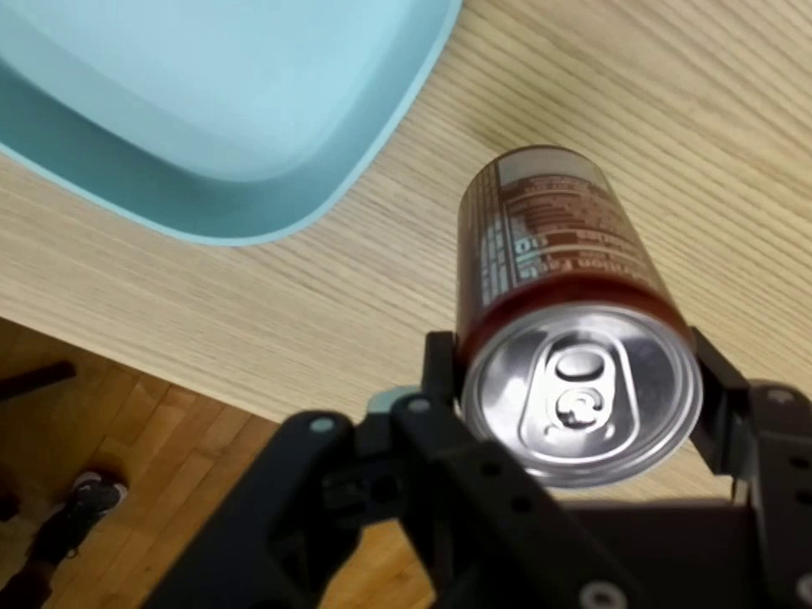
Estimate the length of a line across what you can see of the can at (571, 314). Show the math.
Physical size ≈ 5.1 cm
Edges: (464, 373), (655, 268)
Size in pixels = √((655 − 464)² + (373 − 268)²) = 218 px
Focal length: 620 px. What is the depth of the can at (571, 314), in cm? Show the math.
Distance from the camera = focal length × physical size / size in pixels = 620 × 5.1 / 218 = 14.5 cm
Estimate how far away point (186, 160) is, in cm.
25.5
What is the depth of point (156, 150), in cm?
25.1
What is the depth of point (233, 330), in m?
0.31
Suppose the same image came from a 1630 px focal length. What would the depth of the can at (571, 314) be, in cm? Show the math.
Distance from the camera = focal length × physical size / size in pixels = 1630 × 5.1 / 218 = 38.1 cm
